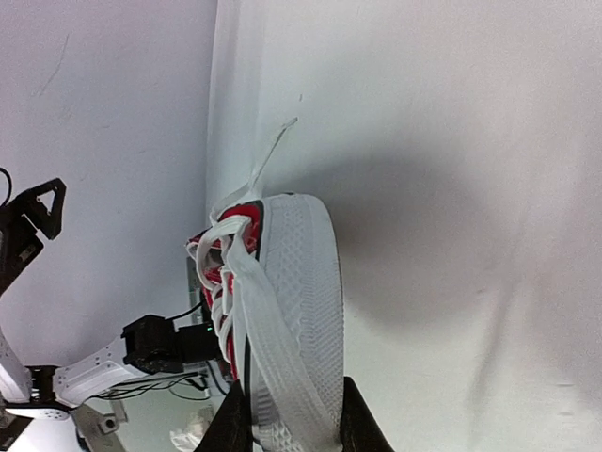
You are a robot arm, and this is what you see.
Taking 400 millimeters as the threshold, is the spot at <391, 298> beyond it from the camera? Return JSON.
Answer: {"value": false}
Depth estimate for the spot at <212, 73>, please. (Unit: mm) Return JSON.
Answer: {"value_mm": 476}
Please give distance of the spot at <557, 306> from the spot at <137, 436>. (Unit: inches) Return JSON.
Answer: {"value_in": 41.0}
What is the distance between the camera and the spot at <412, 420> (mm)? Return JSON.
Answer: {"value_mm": 141}
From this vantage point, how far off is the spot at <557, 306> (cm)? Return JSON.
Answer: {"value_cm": 7.8}
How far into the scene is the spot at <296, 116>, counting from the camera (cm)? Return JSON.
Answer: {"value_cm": 22.8}
